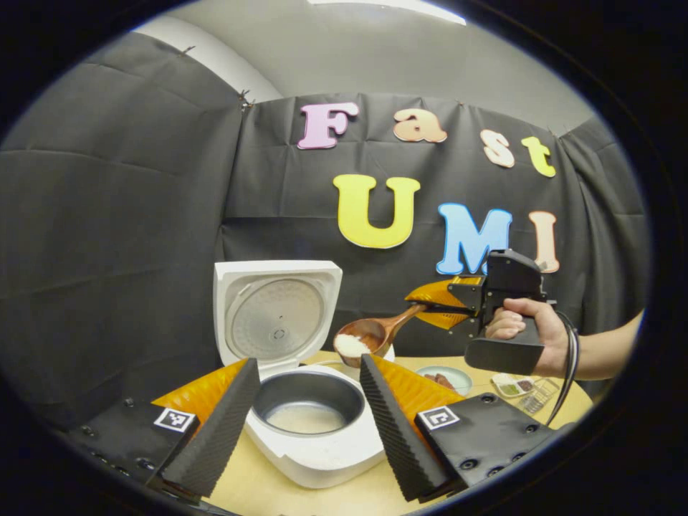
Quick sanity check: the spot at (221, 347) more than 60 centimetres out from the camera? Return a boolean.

False

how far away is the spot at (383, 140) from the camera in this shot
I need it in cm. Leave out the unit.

90.3

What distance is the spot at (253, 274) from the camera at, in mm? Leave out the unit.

320

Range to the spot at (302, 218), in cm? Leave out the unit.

92.4

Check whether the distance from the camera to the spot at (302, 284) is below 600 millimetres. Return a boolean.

True

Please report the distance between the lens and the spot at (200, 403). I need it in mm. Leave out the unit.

68

